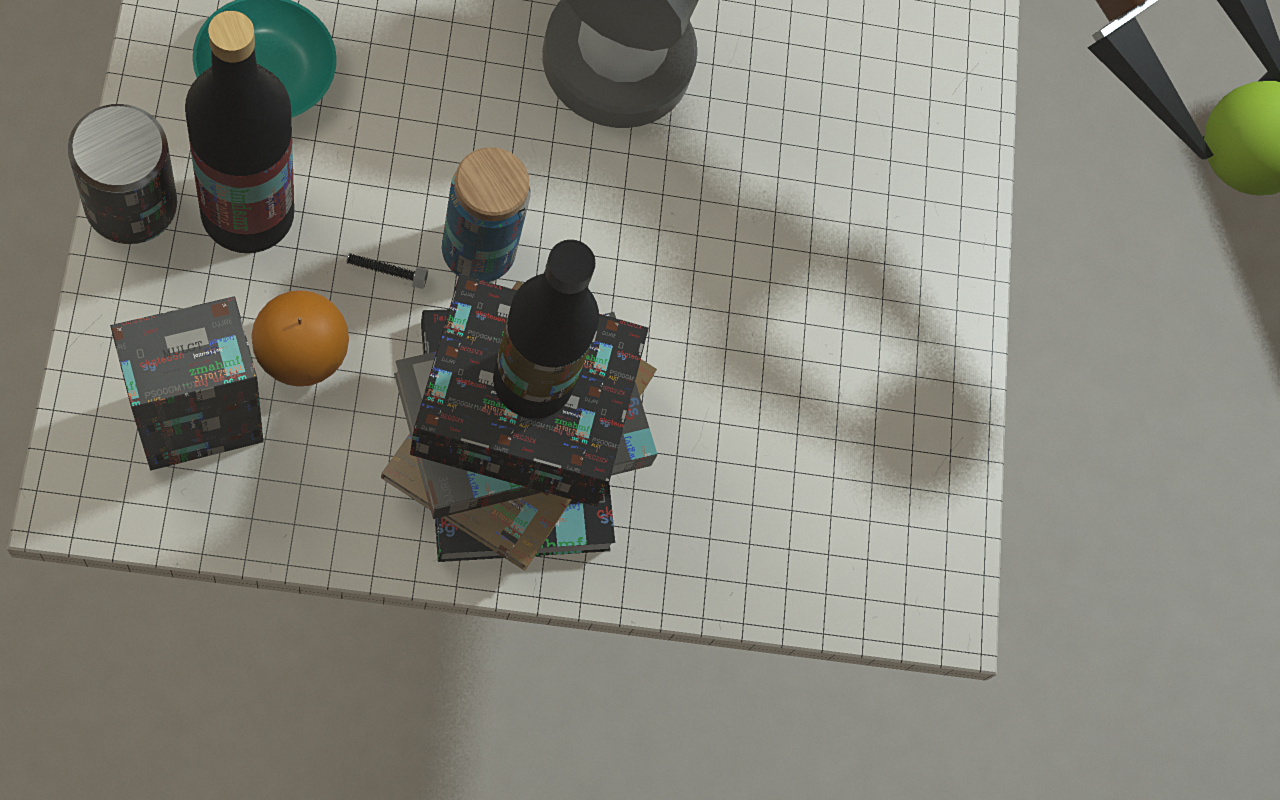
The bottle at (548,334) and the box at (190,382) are 0.9 feet apart.
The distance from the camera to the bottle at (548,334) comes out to 4.1 feet.
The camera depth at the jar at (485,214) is 4.8 feet.
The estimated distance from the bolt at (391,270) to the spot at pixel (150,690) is 3.1 feet.
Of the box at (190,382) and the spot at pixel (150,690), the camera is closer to the box at (190,382).
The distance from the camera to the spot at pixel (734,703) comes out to 7.9 feet.
